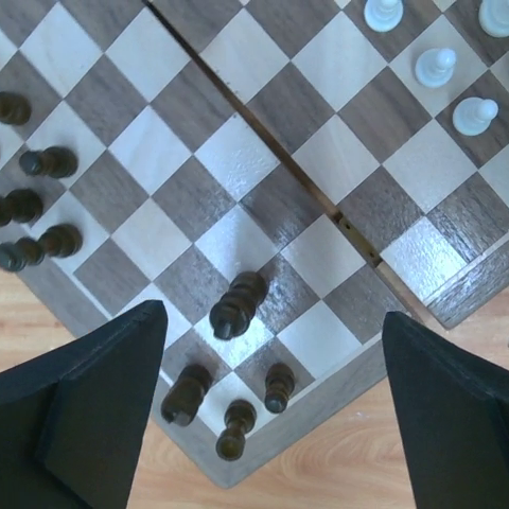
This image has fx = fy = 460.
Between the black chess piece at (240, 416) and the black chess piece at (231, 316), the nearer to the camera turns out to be the black chess piece at (231, 316).
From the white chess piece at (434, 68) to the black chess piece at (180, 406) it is eighteen centimetres.
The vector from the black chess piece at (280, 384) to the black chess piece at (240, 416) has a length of three centimetres.
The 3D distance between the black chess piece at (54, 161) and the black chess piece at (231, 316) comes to eleven centimetres.
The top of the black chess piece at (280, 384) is five centimetres above the table.
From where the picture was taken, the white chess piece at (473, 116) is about eighteen centimetres away.
